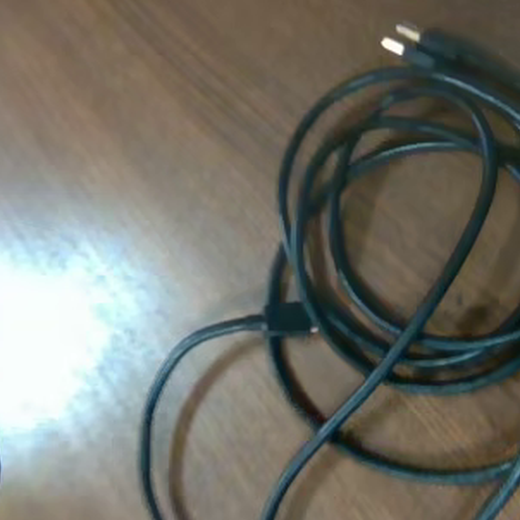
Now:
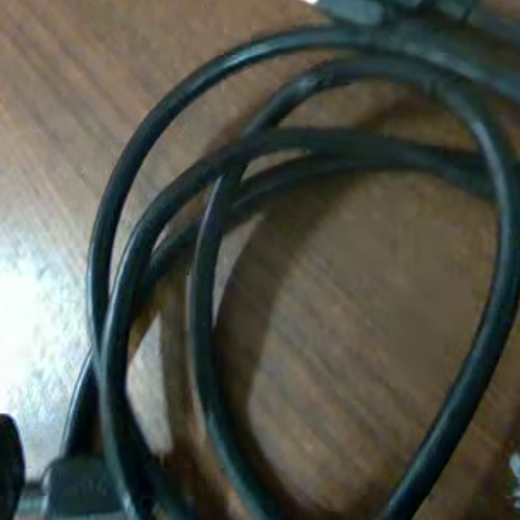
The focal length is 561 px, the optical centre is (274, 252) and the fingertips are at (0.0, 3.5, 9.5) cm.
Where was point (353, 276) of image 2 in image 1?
[414, 204]
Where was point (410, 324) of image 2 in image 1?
[444, 226]
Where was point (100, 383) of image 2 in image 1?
[289, 261]
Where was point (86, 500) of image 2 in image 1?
[284, 318]
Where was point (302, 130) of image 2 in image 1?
[390, 117]
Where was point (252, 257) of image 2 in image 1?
[357, 198]
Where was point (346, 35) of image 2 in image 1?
[410, 75]
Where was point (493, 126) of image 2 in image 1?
[481, 116]
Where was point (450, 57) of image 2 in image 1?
[466, 84]
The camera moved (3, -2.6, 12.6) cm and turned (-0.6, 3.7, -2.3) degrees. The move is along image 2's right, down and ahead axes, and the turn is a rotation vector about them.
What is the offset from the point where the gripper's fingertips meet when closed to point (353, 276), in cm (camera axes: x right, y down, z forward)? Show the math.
In image 1: (414, 204)
Lens distortion: small
Without the rotation = (414, 204) rotated by (0.6, -3.7, 2.3) degrees = (378, 204)
Disparity in y = 204 - 276 = -72 px
Pixels from centre = 204 - 252 = -48 px
Depth = (focal length * move down - pixels from centre * move ahead) / disparity = (561 * (-2.6) - (-48) * 12.6) / (-72) = (-1458.6 - (-604.8)) / (-72) = -853.8 / (-72) = 11.9 cm
Right of the camera = (x - centre x) * depth / focal length = (353 - 274) * 11.9 / 561 = 1.7 cm
Down from the camera = (y - centre y) * depth / focal length = (276 - 252) * 11.9 / 561 = 0.5 cm
Offset = (right, down, depth) - fingertips = (1.7, 0.5, 11.9) - (0.0, 3.5, 9.5) = (1.7, -3.0, 2.4) cm
Between the fingers? no
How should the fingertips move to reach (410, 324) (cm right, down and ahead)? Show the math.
In image 1: (444, 226)
Lens distortion: small
Without the rotation = (444, 226) rotated by (0.6, -3.7, 2.3) degrees = (406, 227)
Disparity in y = 227 - 324 = -97 px
Pixels from centre = 227 - 252 = -25 px
Depth = (focal length * move down - pixels from centre * move ahead) / disparity = (561 * (-2.6) - (-25) * 12.6) / (-97) = (-1458.6 - (-315)) / (-97) = -1143.6 / (-97) = 11.8 cm
Right of the camera = (x - centre x) * depth / focal length = (410 - 274) * 11.8 / 561 = 2.9 cm
Down from the camera = (y - centre y) * depth / focal length = (324 - 252) * 11.8 / 561 = 1.5 cm
Offset = (right, down, depth) - fingertips = (2.9, 1.5, 11.8) - (0.0, 3.5, 9.5) = (2.9, -2.0, 2.3) cm
Between the fingers? no
